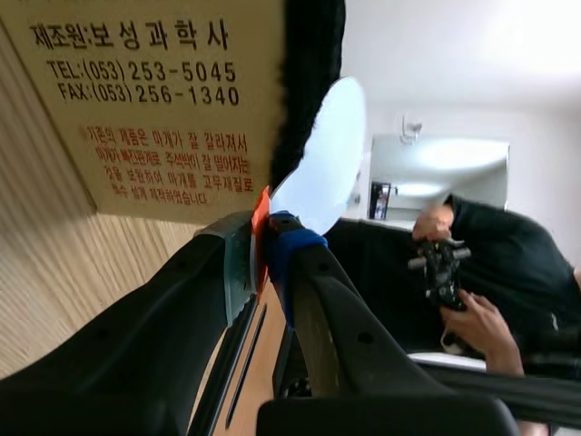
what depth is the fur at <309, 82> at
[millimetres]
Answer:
112 millimetres
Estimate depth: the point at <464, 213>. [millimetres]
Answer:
814 millimetres
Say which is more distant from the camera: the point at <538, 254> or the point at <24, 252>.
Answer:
the point at <538, 254>
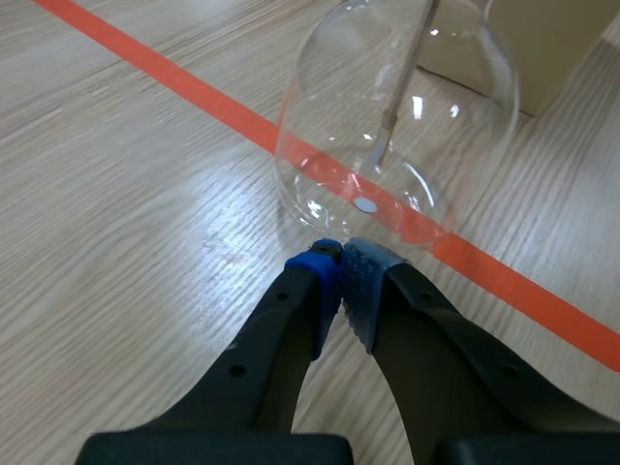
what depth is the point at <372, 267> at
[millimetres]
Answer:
125 millimetres
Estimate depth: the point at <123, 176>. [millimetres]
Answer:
191 millimetres
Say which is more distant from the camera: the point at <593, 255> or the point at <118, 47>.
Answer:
the point at <118, 47>
